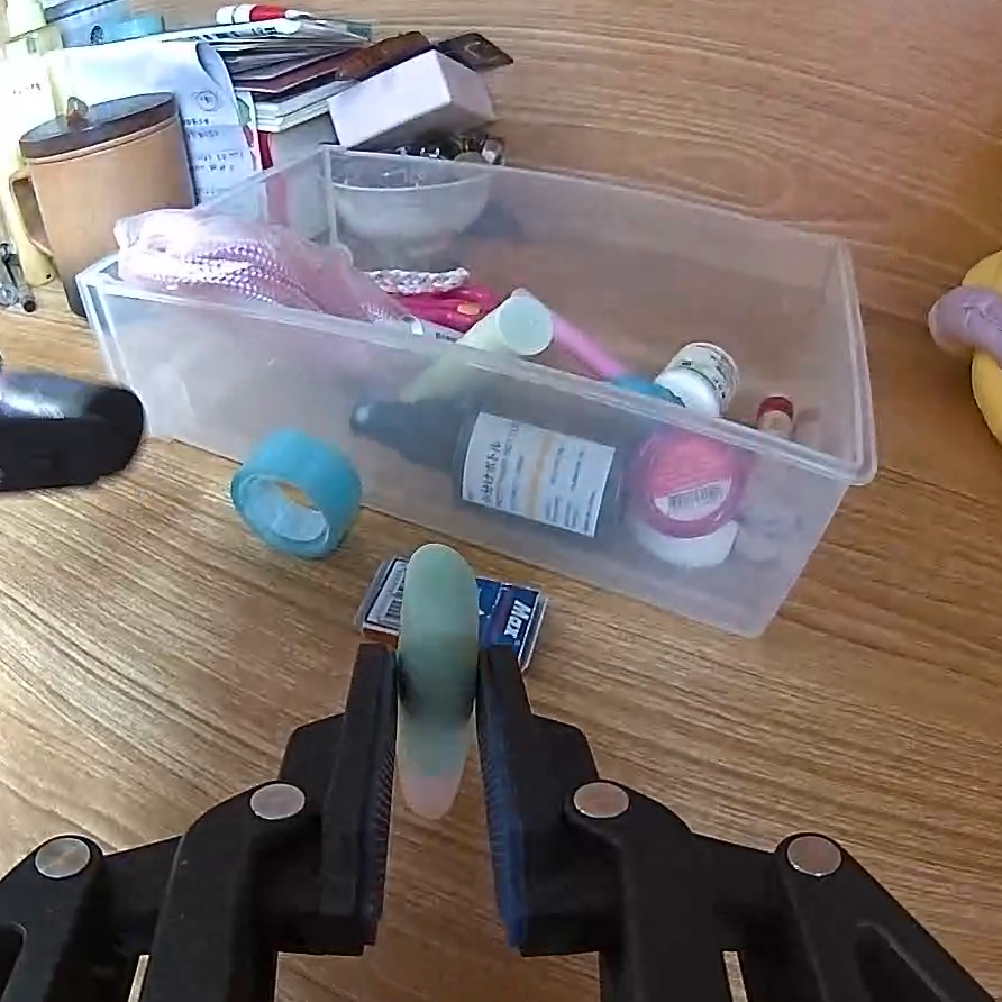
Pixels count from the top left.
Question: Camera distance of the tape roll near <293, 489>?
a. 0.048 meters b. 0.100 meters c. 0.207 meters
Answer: c

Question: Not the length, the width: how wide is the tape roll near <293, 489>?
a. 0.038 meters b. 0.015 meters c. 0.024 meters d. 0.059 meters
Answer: a

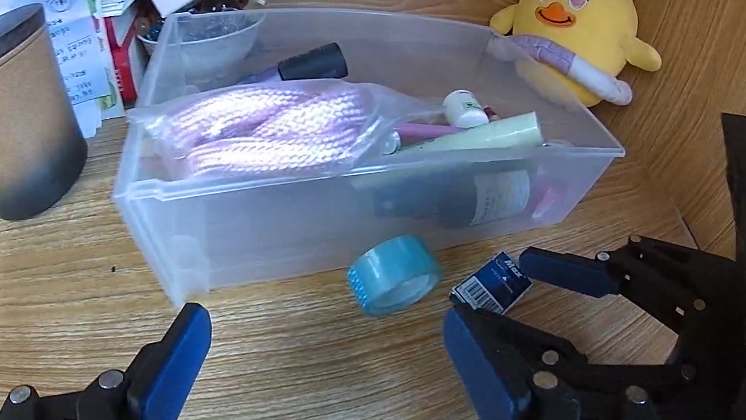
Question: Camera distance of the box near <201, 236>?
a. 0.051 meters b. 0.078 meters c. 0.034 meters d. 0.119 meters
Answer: d

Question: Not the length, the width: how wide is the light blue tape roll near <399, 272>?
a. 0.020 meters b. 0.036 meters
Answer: b

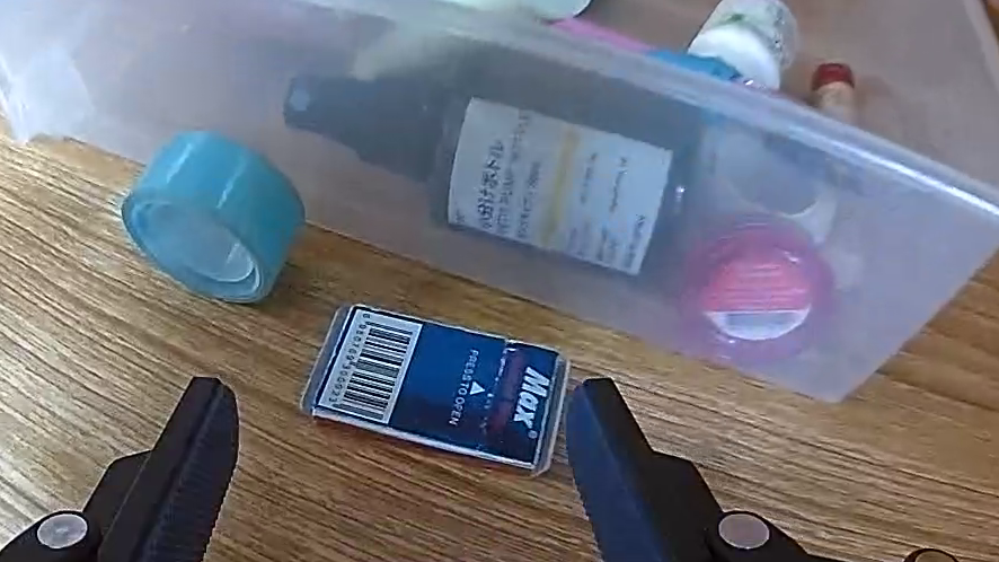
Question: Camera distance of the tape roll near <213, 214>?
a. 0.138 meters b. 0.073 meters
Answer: a

